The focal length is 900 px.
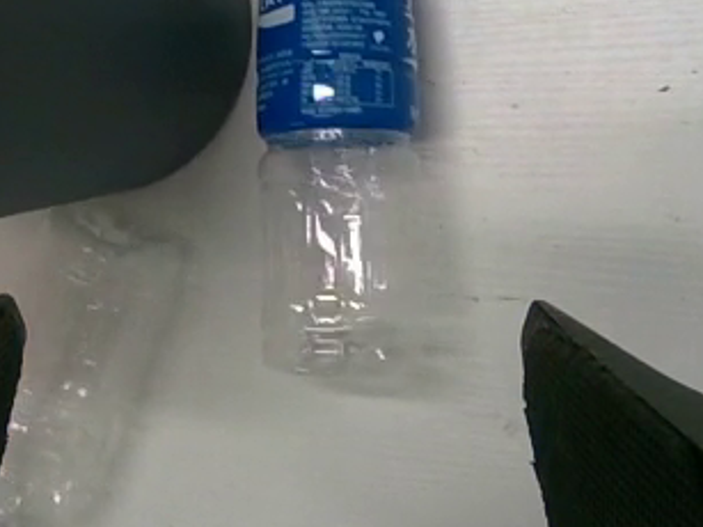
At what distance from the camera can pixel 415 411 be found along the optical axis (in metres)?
0.406

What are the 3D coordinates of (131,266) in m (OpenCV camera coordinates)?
(-0.110, 0.002, 0.446)

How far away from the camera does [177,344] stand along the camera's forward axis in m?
0.443

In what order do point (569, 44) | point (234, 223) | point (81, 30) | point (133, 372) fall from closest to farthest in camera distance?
1. point (81, 30)
2. point (569, 44)
3. point (234, 223)
4. point (133, 372)

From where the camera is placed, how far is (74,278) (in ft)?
1.504

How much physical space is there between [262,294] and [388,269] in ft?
0.204

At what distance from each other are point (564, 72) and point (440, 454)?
17.3 cm

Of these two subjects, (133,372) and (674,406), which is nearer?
(674,406)

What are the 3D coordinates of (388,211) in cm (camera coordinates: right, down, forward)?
(1.6, -2.3, 39.2)

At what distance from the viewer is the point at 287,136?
35.0 centimetres

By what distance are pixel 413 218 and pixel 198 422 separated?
0.493ft

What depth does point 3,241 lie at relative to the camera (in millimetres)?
471

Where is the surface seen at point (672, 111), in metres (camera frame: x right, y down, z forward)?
(0.125, -0.060, 0.355)

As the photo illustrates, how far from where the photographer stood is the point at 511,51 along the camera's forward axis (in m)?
0.372

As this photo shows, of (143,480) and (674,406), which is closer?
(674,406)

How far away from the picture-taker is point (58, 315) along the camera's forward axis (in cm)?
46.5

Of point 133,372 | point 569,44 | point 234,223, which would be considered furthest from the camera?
point 133,372

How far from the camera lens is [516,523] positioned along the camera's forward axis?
397mm

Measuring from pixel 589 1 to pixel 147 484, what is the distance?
1.023 feet

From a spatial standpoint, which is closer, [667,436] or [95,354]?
[667,436]

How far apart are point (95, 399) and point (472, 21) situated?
0.267 metres

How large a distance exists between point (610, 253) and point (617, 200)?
0.022 metres

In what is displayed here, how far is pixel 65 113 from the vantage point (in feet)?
0.954
